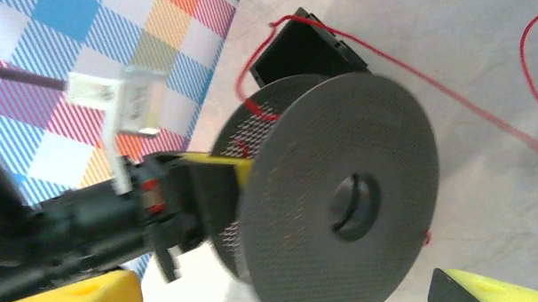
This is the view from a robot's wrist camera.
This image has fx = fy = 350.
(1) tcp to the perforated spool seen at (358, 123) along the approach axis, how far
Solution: 15.8 cm.
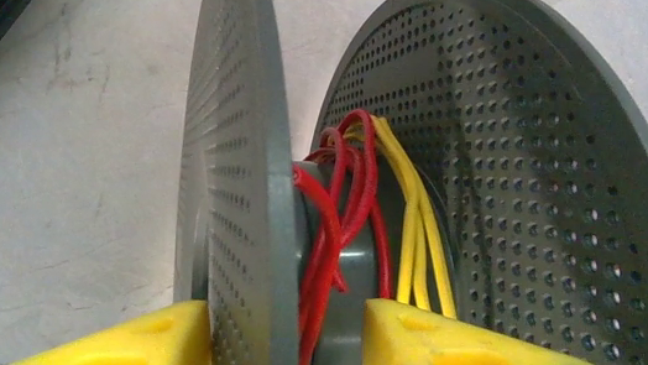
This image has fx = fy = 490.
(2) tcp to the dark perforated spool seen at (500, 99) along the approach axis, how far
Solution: 5.7 cm.
